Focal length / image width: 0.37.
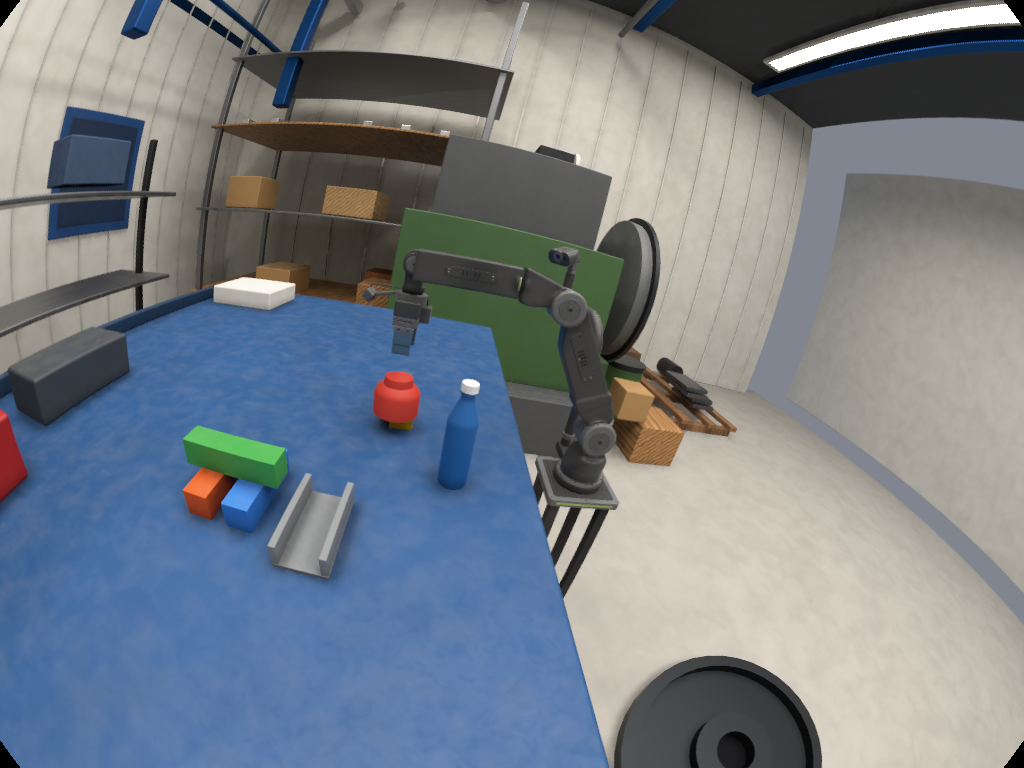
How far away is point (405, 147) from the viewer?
3.570 metres

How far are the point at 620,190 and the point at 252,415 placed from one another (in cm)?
577.8

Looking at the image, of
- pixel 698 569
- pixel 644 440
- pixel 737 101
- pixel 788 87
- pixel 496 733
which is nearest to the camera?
pixel 496 733

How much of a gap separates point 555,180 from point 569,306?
2.315 metres

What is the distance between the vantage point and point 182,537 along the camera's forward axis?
15.15 inches

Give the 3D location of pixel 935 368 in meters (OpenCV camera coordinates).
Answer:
(7.882, -0.288, 3.751)

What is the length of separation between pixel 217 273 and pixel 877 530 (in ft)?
31.734

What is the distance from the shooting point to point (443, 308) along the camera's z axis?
8.401 feet

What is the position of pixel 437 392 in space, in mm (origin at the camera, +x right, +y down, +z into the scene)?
(-225, 26, 1121)

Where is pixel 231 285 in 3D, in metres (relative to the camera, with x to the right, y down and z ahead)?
(-1.362, -0.478, 1.429)

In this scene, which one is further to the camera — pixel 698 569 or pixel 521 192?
pixel 521 192

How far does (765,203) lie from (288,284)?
746.8cm

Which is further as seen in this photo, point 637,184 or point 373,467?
point 637,184

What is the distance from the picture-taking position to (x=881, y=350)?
5.103 m

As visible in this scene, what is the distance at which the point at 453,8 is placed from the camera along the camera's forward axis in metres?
3.632

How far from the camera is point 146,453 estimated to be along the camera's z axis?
0.489 m

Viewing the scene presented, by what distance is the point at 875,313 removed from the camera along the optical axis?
5.274 metres

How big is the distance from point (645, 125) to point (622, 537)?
5815 millimetres

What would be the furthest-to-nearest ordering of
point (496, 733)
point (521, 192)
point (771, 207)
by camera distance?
1. point (771, 207)
2. point (521, 192)
3. point (496, 733)

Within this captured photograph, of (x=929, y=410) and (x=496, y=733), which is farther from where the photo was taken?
(x=929, y=410)

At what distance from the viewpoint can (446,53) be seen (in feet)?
13.037

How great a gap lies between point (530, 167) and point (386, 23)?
4.495m

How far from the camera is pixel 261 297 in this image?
4.721 feet
